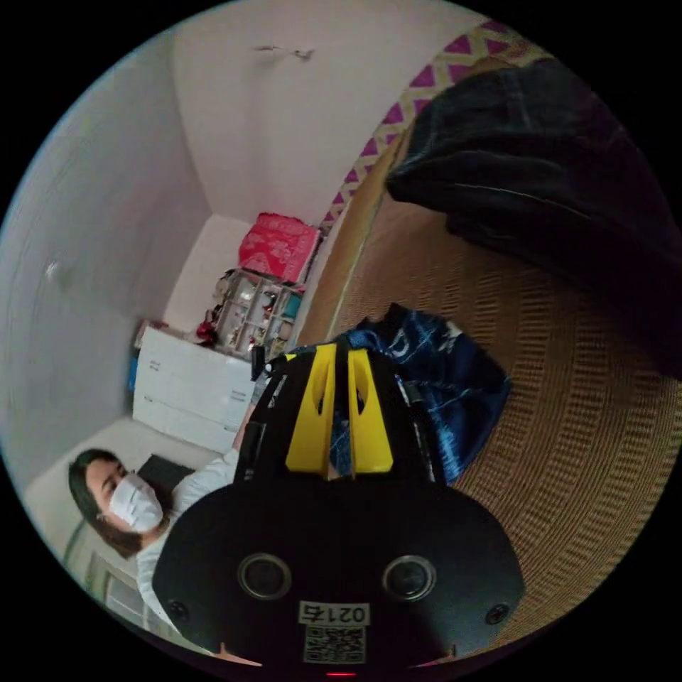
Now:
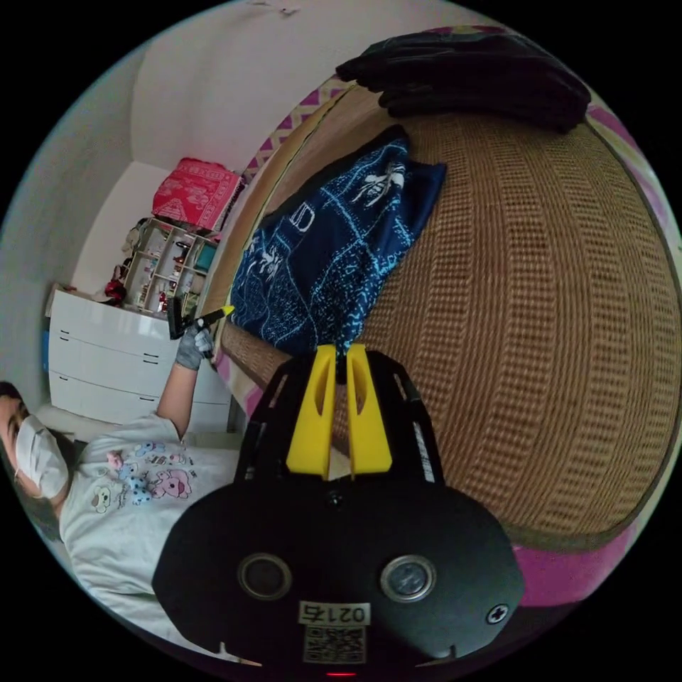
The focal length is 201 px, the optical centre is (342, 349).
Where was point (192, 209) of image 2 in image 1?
[276, 263]
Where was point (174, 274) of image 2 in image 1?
[263, 321]
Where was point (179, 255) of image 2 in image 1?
[267, 304]
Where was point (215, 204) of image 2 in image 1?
[298, 258]
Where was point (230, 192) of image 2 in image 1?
[310, 246]
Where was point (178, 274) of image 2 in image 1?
[267, 321]
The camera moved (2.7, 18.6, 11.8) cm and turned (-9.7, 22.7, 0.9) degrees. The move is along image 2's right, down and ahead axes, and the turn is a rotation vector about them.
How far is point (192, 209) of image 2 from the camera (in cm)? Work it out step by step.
Same point in image 1: (276, 263)
Lens distortion: too large to triangulate
Depth ≈ 198.2 cm
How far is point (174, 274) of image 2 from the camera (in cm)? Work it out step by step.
Same point in image 1: (263, 321)
Lens distortion: too large to triangulate
Depth ≈ 236.0 cm
